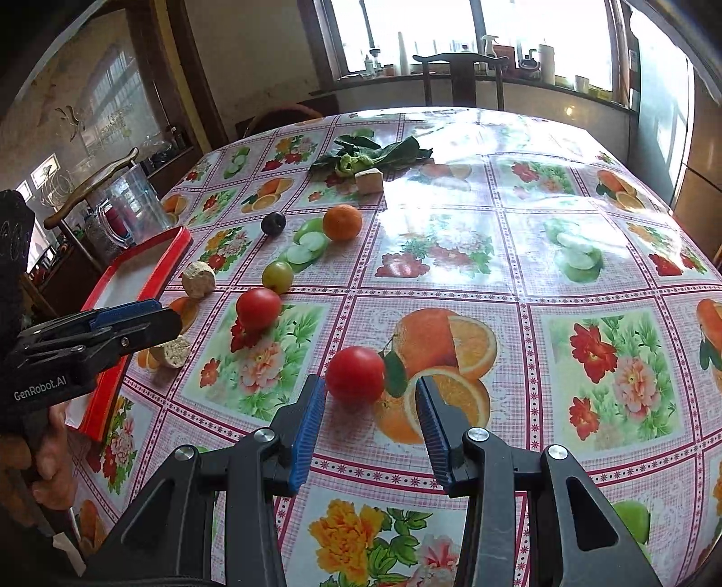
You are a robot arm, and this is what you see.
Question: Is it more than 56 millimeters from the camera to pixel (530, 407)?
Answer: Yes

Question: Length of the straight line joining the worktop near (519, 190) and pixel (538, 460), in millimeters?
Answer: Best guess: 289 millimeters.

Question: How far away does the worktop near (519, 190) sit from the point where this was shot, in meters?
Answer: Its depth is about 0.257 meters.

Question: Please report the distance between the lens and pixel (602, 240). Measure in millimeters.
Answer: Maybe 179 millimeters.

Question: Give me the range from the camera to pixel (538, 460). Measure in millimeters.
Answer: Close to 65 millimeters.

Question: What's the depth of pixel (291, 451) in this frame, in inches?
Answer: It's roughly 2.9 inches from the lens.

